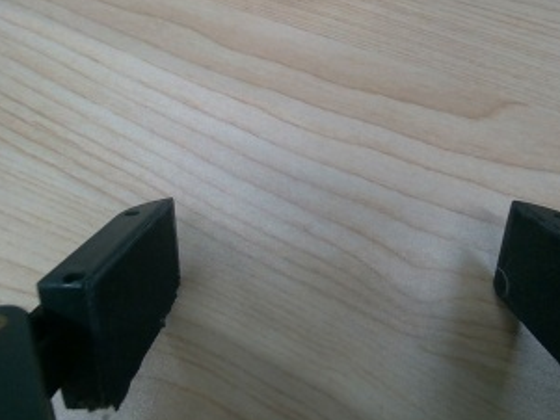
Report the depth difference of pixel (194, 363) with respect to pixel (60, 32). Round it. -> -5 cm.
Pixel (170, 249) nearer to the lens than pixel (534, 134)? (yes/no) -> Yes.
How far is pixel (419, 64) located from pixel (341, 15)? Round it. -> 4 cm.
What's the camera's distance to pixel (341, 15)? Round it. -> 15 cm.
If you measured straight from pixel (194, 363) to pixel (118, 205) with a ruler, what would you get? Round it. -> 5 cm.
